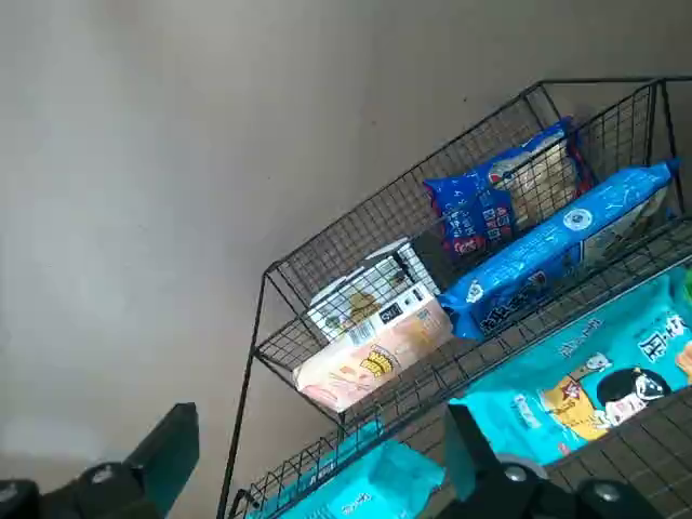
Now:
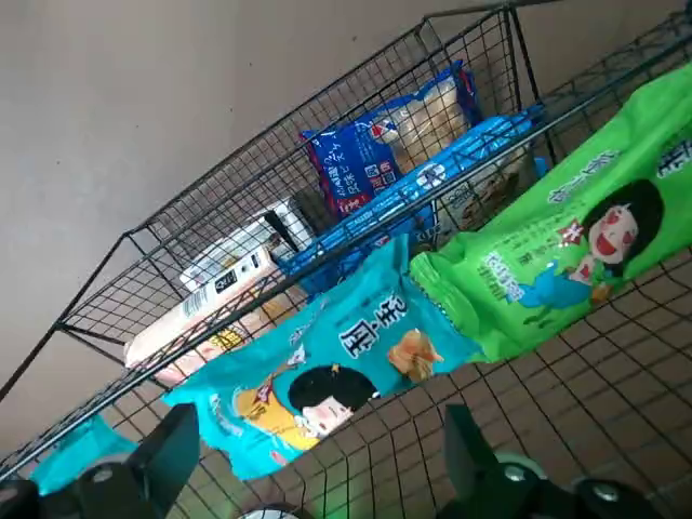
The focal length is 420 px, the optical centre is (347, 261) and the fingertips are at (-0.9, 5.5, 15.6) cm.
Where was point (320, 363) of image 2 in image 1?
[623, 366]
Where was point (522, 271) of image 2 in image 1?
out of view
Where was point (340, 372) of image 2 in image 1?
[641, 373]
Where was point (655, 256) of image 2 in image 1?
out of view
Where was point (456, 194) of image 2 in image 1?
[603, 235]
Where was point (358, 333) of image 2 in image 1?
[654, 342]
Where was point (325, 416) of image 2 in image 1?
[623, 410]
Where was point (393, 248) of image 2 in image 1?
[668, 279]
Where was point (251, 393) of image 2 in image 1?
[555, 391]
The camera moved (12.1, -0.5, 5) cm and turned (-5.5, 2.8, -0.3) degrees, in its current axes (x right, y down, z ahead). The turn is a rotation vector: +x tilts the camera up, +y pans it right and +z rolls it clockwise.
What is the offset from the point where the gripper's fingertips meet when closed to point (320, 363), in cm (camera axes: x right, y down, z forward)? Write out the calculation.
Match in image 1: (623, 366)
Lens distortion: small
Corrected for the turn = (623, 366) rotated by (5.5, -2.8, 0.3) degrees = (589, 323)
Shift in x = 589 − 320 = 269 px
Pixels from centre = 589 − 347 = 242 px
Depth = (focal length × move right − pixels from centre × move ahead) / shift = (420 × 12.1 − 242 × 5) / 269 = (5082 − 1210) / 269 = 3872 / 269 = 14.4 cm
Right of the camera = (x − centre x) × depth / focal length = (320 − 347) × 14.4 / 420 = -0.9 cm
Down from the camera = (y − centre y) × depth / focal length = (363 − 261) × 14.4 / 420 = 3.5 cm
Offset = (right, down, depth) − fingertips = (-0.9, 3.5, 14.4) − (-0.9, 5.5, 15.6) = (0.0, -2.0, -1.2) cm
Would closing now pinch that exact spot? no
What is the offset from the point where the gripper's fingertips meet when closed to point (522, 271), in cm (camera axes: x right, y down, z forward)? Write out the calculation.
Match in image 1: out of view, so can't triangulate
Depth by eye ≈ 14.5 cm
Right of the camera = (x − centre x) × depth / focal length = (522 − 347) × 14.5 / 420 = 6.0 cm
Down from the camera = (y − centre y) × depth / focal length = (271 − 261) × 14.5 / 420 = 0.3 cm
Offset = (right, down, depth) − fingertips = (6.0, 0.3, 14.5) − (-0.9, 5.5, 15.6) = (6.9, -5.2, -1.1) cm
Would closing now pinch that exact spot? no
